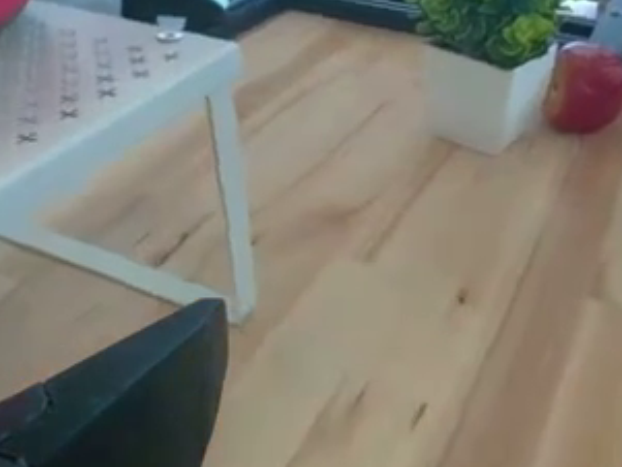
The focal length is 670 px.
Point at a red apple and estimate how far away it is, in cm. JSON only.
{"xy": [587, 96], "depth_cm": 46.3}
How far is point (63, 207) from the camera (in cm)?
39.3
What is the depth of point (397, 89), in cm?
53.6
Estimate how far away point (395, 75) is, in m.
0.558
